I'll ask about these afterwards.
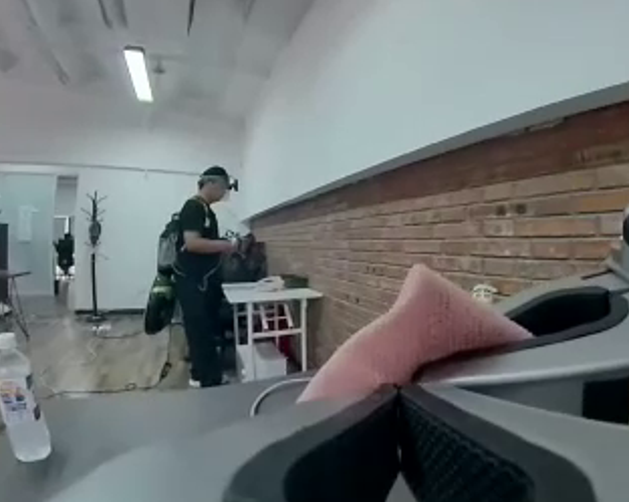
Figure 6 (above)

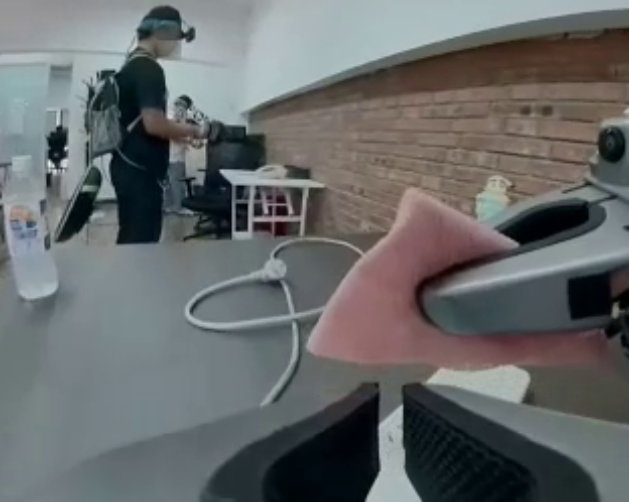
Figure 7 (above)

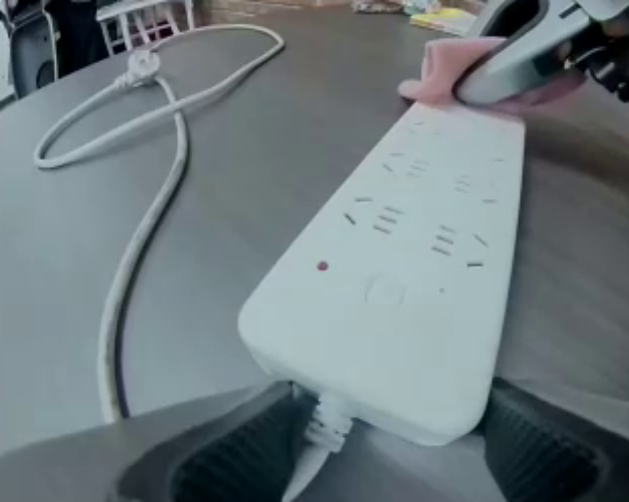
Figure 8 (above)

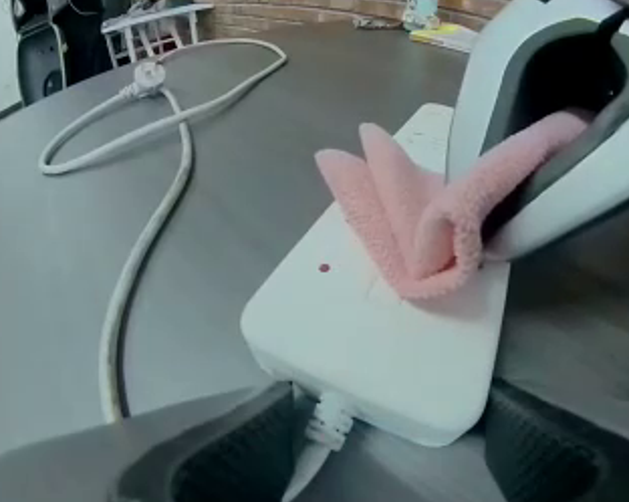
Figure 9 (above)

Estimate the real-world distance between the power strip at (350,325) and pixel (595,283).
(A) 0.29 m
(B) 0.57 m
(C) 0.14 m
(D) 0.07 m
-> (C)
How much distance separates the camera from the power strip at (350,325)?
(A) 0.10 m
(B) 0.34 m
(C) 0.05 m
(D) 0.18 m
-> (A)
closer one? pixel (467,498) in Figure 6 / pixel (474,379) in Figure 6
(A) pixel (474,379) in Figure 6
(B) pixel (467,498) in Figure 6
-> (B)
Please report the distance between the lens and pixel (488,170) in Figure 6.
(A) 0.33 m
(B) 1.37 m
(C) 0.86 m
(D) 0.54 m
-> (C)
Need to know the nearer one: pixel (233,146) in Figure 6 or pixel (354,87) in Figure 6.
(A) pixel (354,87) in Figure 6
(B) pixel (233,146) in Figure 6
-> (A)
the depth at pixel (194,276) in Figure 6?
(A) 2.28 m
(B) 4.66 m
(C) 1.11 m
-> (A)
